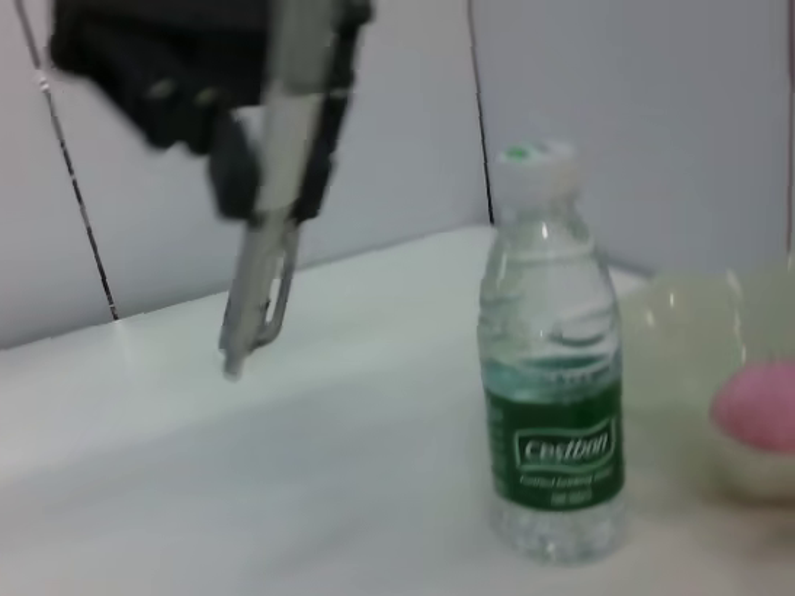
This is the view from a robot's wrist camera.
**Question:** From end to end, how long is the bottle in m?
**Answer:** 0.180

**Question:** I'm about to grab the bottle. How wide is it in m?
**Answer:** 0.055

